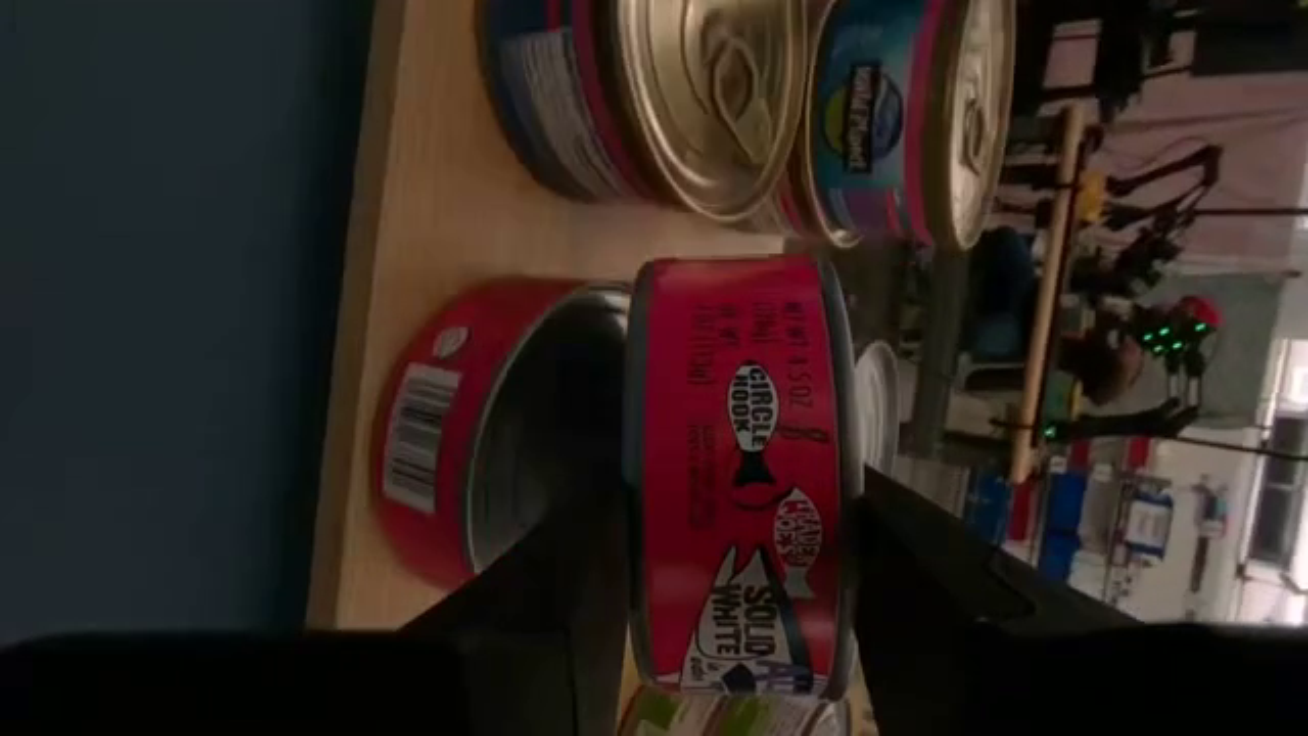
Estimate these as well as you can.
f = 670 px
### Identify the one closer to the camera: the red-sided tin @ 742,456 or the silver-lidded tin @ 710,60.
Pretty sure it's the red-sided tin.

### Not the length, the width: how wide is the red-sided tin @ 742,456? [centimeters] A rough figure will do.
It measures about 3 centimeters.

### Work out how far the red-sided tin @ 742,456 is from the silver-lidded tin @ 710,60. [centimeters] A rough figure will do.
approx 10 centimeters

